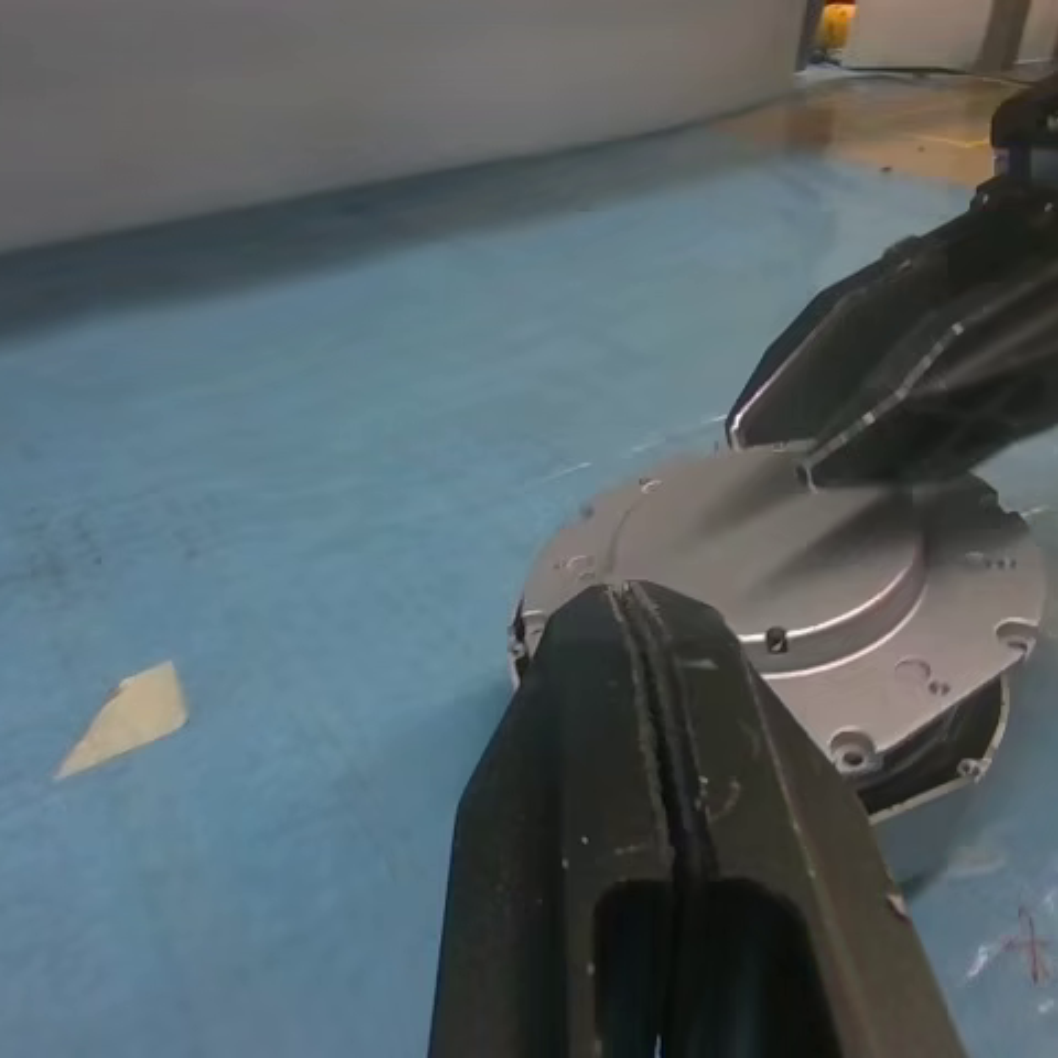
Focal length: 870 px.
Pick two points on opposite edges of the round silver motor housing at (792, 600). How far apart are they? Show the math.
True size ~ 8.3 cm
Endpoints: (597, 497), (1006, 714)
Size in pixels = sqrt((1006 - 597)**2 + (714 - 497)**2) = 463 px
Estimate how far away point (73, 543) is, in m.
0.264
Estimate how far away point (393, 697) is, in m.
0.205
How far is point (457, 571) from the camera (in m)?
0.245
